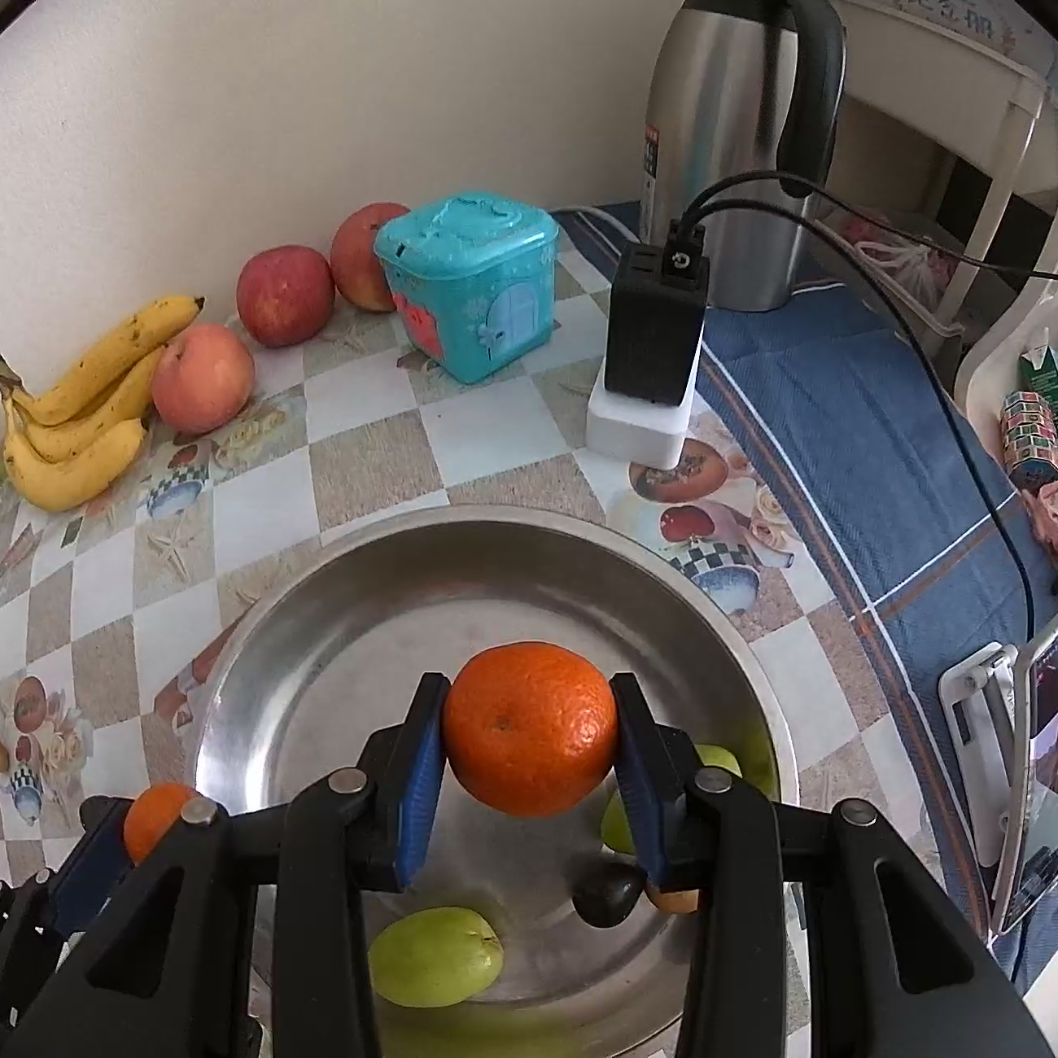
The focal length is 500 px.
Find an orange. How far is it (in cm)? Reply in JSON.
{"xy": [527, 725], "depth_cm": 9.5}
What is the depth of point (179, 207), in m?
0.24
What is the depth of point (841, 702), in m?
0.18
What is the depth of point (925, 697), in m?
0.18
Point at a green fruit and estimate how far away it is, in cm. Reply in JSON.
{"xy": [437, 956], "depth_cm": 12.7}
